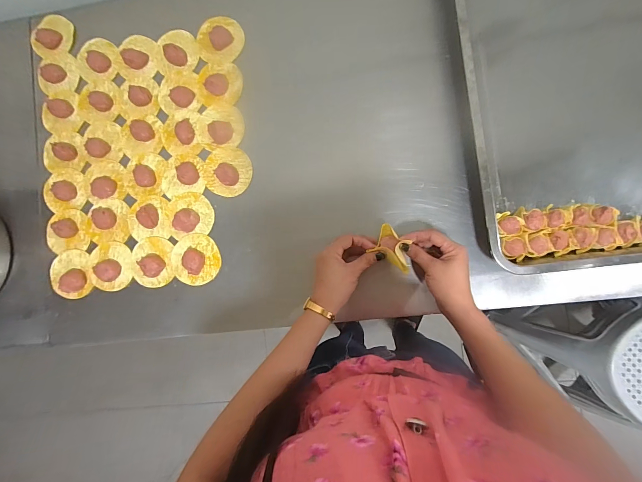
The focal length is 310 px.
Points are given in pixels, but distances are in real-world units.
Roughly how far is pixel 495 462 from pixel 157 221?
54.2cm

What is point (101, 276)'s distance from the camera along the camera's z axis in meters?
0.517

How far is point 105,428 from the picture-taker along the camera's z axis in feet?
5.736

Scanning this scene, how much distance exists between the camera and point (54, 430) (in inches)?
65.35

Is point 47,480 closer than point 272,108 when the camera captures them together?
No

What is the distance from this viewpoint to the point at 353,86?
0.575 metres

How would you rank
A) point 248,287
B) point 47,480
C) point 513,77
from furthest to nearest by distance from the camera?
1. point 47,480
2. point 513,77
3. point 248,287

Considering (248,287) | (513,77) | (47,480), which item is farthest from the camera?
(47,480)

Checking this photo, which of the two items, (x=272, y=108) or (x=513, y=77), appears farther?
(x=513, y=77)

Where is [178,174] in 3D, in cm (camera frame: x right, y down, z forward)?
(-23.6, -11.0, 51.9)

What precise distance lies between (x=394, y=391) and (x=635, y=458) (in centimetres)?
148.2

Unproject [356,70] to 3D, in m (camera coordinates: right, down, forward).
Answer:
(0.067, -0.315, 0.575)

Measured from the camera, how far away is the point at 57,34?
558 millimetres

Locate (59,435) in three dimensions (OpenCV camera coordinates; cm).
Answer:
(-138.6, 103.1, 166.4)

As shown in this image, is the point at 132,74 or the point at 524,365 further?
the point at 132,74

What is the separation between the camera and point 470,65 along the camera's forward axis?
43.3 cm

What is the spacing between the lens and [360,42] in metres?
0.568

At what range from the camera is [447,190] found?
505mm

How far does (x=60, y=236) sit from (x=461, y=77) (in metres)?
0.697

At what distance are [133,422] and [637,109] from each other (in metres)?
2.425

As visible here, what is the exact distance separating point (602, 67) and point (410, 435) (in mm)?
662

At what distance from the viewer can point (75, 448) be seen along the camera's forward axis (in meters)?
1.672

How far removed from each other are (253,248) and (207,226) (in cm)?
8.5
